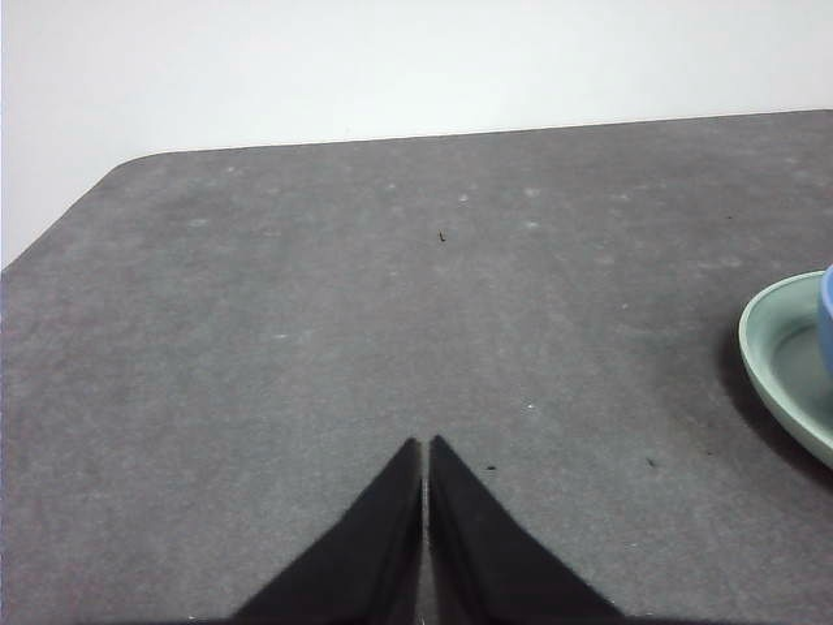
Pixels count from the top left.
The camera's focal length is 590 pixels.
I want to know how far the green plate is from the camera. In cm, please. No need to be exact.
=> 32 cm.
